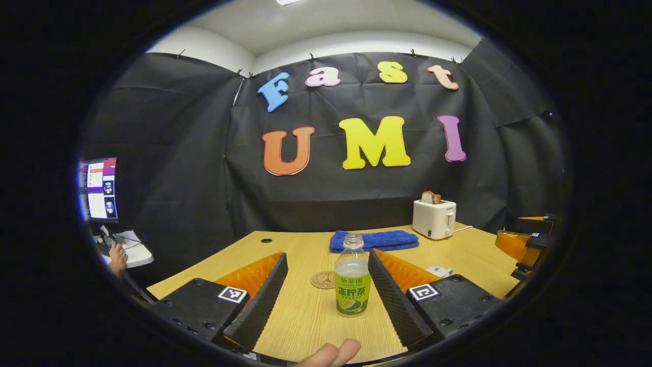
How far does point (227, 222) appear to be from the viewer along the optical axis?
79.3 centimetres

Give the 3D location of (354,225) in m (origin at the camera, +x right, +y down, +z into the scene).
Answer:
(0.133, 0.204, 0.741)

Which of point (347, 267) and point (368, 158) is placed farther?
point (368, 158)

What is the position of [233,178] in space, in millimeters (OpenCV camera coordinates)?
(-531, -57, 820)

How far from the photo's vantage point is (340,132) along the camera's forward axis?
2.473ft

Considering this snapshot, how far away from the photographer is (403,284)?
0.080 meters

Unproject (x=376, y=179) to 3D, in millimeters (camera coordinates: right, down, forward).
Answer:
(227, -41, 719)

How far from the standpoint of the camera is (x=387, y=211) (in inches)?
28.41

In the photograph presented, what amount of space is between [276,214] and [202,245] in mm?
475

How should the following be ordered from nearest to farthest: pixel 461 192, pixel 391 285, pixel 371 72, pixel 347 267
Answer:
pixel 391 285
pixel 347 267
pixel 461 192
pixel 371 72

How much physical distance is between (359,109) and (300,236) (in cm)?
76.6

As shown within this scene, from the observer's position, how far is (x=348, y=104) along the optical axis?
75.4 cm

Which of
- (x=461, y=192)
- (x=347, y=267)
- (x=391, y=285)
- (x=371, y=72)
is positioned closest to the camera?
(x=391, y=285)

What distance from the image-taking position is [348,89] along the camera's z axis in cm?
76.1

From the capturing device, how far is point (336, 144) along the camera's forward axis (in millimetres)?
754

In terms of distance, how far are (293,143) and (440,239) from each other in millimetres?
831

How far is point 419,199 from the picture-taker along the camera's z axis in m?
0.699

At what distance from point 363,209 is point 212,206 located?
792 millimetres

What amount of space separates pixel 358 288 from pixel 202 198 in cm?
86.0

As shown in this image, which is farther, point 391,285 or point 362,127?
point 362,127

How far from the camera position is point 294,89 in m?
0.821

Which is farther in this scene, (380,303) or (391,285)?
(380,303)

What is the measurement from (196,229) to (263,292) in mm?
851
